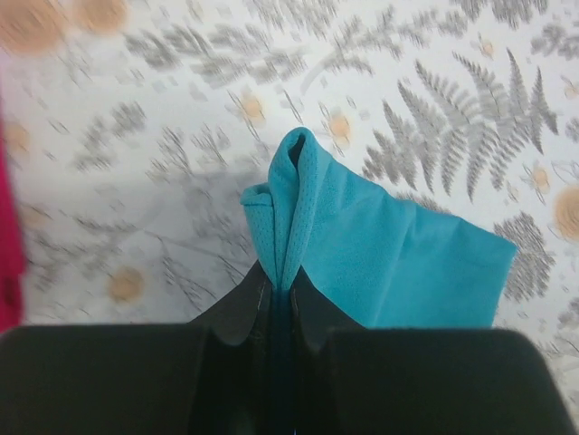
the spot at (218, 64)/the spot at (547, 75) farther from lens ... The spot at (547, 75)
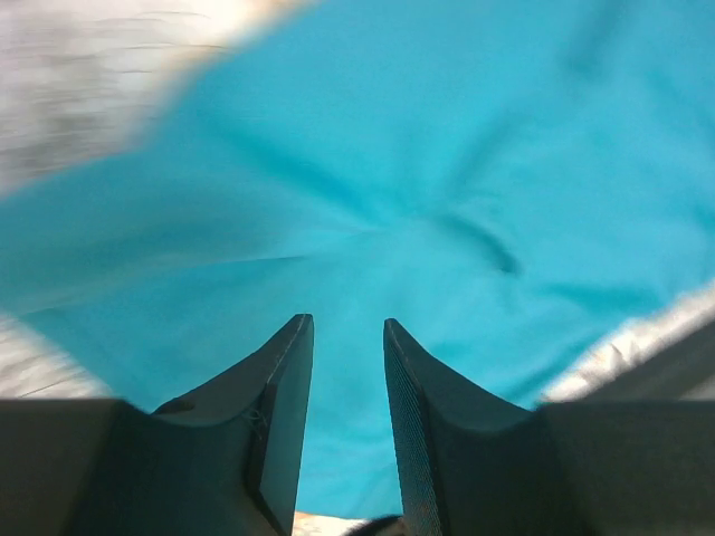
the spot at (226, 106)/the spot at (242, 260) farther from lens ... The spot at (242, 260)
